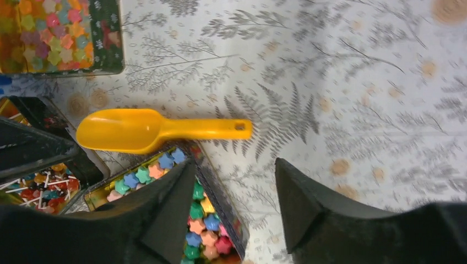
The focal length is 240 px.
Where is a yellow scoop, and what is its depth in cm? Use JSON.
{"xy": [120, 130], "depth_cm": 31.0}
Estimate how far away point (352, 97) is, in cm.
28.3
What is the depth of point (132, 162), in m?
0.358
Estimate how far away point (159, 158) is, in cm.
32.7
